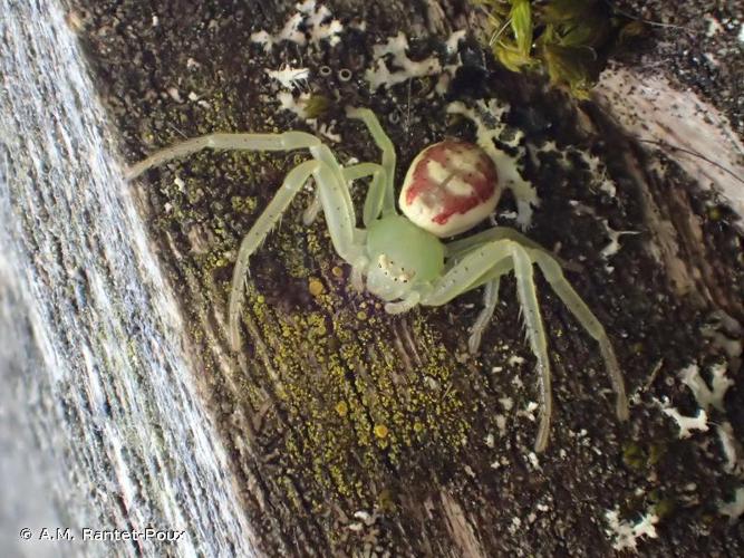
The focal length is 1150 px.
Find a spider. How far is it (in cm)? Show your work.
Position in the image: (412, 238)
Endpoints: (175, 144), (617, 363)
Size in pixels = √((617 - 175)² + (363 - 144)²) = 493 px
True size ≈ 1.6 cm
Distance from the camera = focal length × true size / size in pixels = 1150 × 1.6 / 493 = 3.7 cm
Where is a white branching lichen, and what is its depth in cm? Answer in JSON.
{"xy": [629, 529], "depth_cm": 3.6}
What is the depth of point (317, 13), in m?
0.038
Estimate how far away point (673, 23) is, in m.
0.034
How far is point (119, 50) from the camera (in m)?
0.038
